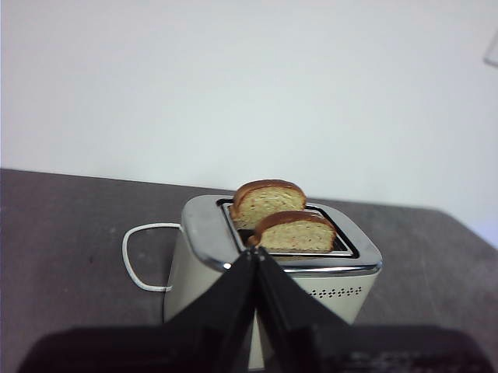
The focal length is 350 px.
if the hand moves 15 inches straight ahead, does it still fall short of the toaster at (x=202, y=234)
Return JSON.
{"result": false}
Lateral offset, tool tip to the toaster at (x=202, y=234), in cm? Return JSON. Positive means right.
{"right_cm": -5.8}
